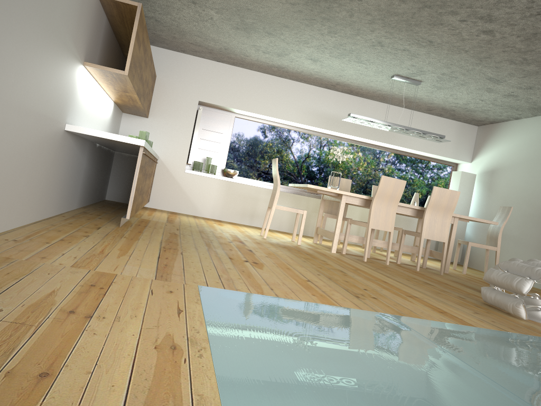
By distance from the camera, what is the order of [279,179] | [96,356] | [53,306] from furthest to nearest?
[279,179]
[53,306]
[96,356]

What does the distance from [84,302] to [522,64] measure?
5.07m

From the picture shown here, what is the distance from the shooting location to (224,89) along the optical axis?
7.42 m

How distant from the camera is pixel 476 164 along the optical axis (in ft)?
26.8

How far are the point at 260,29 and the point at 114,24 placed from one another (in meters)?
1.66

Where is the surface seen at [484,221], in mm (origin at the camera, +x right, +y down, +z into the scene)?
(2677, 410, 5853)

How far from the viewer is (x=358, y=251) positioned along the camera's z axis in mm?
6587

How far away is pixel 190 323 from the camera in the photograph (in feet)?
5.87

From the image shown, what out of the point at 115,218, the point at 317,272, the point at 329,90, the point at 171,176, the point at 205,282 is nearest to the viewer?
the point at 205,282

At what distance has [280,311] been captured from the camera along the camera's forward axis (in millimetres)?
2248

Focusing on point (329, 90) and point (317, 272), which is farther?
point (329, 90)

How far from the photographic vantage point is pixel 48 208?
3.89 metres

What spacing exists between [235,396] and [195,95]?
651 centimetres

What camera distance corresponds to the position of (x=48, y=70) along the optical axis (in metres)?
3.18

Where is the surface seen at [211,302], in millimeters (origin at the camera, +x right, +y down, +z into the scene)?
(-272, 525, 2165)

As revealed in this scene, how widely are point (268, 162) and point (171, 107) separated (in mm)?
1864

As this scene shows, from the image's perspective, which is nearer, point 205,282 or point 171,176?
point 205,282

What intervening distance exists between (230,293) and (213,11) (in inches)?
151

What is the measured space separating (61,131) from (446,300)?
3362 mm

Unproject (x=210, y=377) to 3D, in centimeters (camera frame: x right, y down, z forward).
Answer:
(-17, 53, 133)

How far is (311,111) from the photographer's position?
25.3ft

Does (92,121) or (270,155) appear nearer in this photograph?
(92,121)

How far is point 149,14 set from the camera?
5.79 metres
